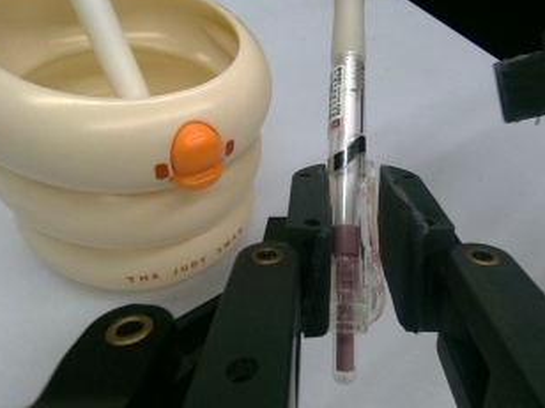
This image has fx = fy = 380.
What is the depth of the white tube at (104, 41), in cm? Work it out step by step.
Actual size ≈ 1.2 cm
Endpoints: (92, 47), (123, 33)
Apparent size = sqrt((123 - 92)^2 + (47 - 33)^2) = 34 px
Distance from the camera = focal length * actual size / apparent size = 380 * 1.2 / 34 = 13.4 cm
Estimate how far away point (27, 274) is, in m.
0.160
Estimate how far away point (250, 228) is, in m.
0.204
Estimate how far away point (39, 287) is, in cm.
15.8
